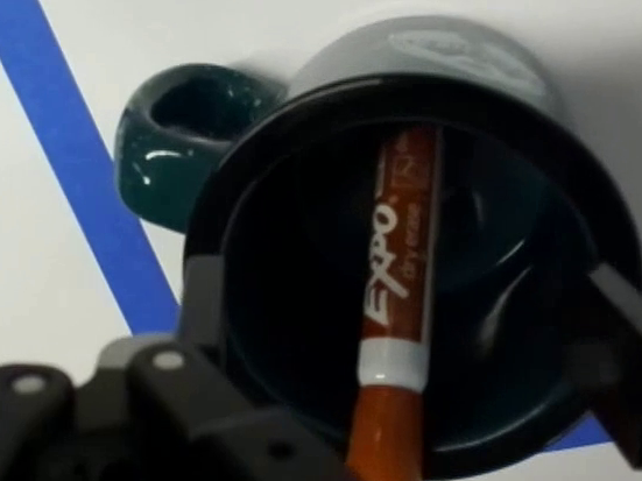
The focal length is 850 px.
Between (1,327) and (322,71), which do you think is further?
(1,327)

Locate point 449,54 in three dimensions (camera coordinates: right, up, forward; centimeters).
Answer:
(3.0, 4.4, 20.5)

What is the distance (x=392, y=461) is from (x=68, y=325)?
0.175 metres

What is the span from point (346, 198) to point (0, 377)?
0.558 ft

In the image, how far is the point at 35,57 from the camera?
0.918 ft

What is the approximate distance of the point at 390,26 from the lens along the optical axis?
0.248 m

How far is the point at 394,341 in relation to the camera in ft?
0.688

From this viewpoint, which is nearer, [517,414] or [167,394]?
[167,394]

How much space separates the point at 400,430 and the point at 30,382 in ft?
0.358

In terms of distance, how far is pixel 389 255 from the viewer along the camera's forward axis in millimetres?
220

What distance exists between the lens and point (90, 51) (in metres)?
0.277

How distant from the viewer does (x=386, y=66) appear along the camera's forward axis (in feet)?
0.604

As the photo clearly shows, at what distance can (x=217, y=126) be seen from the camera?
24.7 cm

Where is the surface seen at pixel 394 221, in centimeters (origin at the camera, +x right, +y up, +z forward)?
(1.8, 0.5, 22.3)

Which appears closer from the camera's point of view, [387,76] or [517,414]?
[387,76]

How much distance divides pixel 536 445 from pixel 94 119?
17.4cm

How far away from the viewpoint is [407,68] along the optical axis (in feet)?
0.600

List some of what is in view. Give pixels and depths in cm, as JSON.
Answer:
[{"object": "marker", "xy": [407, 252], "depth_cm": 21.9}, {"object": "dark blue-green mug", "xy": [529, 428], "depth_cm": 21.1}]
